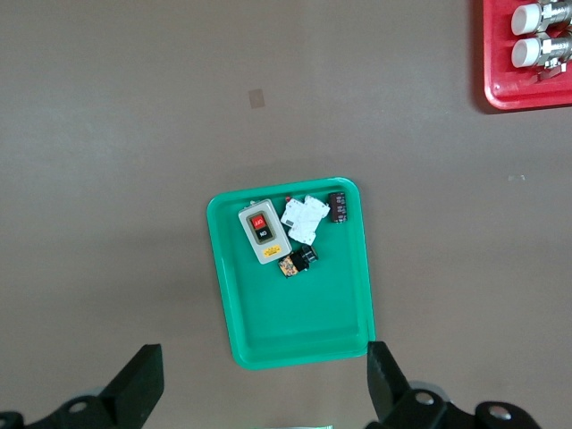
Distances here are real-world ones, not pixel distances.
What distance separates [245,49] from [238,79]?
0.161 feet

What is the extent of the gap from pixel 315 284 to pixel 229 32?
1.512 ft

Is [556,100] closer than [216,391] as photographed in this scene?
Yes

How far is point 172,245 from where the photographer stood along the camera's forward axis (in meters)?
0.63

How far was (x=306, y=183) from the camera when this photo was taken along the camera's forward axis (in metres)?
0.59

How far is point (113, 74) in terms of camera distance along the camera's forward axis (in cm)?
58.3

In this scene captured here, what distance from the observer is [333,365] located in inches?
26.36

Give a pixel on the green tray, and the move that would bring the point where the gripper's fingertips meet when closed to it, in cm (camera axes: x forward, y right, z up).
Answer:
(295, 344), offset (49.0, 2.3, -17.7)

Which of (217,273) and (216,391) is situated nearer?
(217,273)

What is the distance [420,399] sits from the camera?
10.2 cm

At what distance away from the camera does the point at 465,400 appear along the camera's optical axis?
68.1 centimetres

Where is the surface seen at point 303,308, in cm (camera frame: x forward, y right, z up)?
(64.8, 2.7, -16.9)

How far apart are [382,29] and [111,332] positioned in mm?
735

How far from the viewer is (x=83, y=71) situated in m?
0.58

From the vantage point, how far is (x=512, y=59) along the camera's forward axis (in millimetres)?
575

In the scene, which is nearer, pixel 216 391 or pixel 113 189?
pixel 113 189

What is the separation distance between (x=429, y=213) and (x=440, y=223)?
2.9 centimetres

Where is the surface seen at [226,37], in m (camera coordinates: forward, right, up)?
(0.573, -0.104, 0.302)
